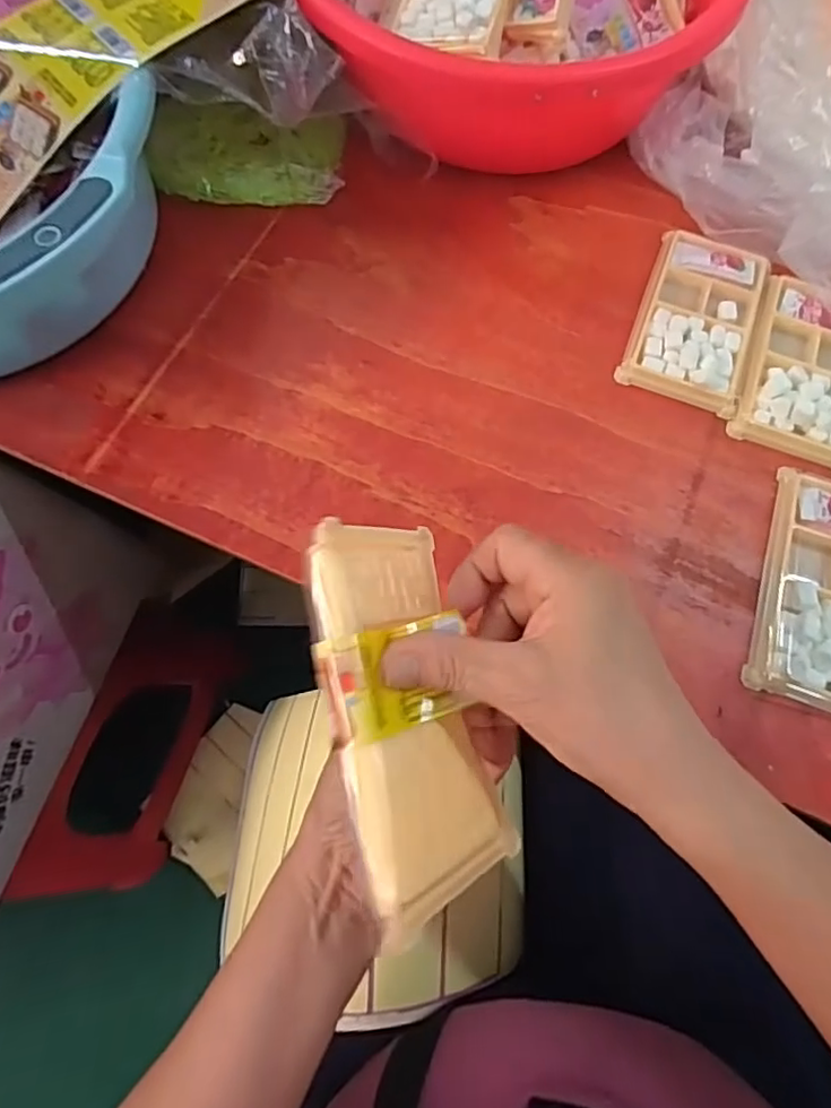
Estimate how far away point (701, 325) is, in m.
0.438
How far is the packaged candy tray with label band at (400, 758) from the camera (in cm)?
24.8
